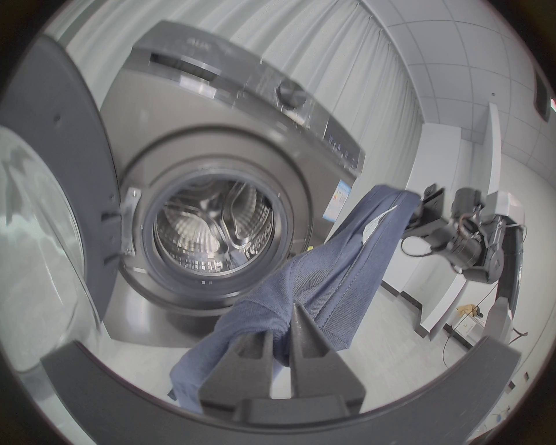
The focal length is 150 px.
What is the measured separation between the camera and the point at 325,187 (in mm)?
366

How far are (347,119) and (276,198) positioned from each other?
3.491 feet

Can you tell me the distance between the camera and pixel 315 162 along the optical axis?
0.322 meters

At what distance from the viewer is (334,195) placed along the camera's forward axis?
39.2 cm

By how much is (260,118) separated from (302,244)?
0.323 m

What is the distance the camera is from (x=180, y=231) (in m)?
0.515

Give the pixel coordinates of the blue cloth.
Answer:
(330, 278)

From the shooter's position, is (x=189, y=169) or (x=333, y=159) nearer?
(x=189, y=169)

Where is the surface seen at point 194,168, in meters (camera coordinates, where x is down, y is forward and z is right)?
(-0.091, 0.227, -0.141)

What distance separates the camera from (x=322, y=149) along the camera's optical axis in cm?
31.5

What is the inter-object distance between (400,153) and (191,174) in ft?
7.425

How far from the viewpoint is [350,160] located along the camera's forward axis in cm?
36.3

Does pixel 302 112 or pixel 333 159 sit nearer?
pixel 302 112

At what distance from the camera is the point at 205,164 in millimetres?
234

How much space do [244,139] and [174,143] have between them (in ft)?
0.398

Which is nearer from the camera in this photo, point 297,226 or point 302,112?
point 302,112

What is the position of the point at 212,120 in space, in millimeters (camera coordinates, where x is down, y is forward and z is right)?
(-165, 203, -105)

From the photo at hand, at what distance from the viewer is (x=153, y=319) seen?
10.97 inches
